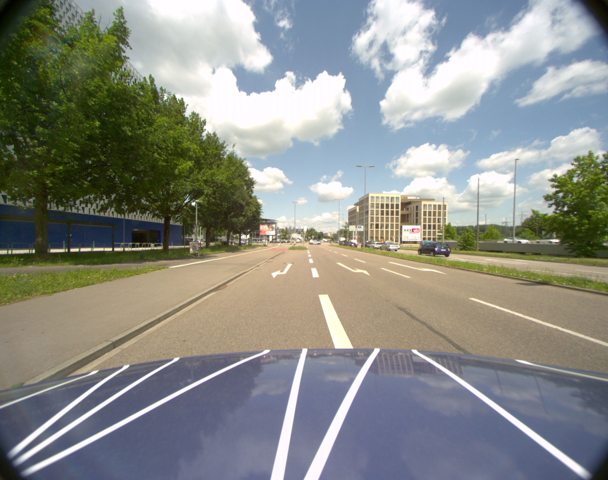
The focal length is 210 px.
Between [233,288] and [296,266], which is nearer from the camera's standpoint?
[233,288]

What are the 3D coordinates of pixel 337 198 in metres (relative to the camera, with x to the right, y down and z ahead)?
(8.25, -11.09, 54.54)

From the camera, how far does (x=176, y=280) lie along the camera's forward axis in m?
8.20

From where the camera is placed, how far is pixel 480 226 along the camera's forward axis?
3230 cm

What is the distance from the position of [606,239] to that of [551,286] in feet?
74.3

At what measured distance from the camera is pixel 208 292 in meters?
6.76

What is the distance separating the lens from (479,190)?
1272 inches

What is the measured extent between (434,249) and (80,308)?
985 inches

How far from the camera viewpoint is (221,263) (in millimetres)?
14156

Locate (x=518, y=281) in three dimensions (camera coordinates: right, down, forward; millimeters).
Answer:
(7625, 1400, 7636)

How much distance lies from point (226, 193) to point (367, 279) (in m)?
19.6

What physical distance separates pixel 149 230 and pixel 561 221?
5912 cm

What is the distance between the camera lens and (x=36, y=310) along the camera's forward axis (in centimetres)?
461

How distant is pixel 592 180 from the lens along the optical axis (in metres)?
18.9

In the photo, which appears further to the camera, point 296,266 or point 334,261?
point 334,261

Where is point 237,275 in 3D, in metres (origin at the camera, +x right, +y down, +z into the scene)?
(-3.11, 1.55, 9.86)

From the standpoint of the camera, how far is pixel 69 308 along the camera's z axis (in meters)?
4.78

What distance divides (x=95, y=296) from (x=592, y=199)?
3488cm

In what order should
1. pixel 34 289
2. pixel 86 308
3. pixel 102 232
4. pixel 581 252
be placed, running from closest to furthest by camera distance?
pixel 86 308 → pixel 34 289 → pixel 581 252 → pixel 102 232

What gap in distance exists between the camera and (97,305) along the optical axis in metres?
5.06

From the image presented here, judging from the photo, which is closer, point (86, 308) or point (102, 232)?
point (86, 308)

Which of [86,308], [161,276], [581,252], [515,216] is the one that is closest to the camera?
[86,308]

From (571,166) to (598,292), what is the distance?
25.7 meters
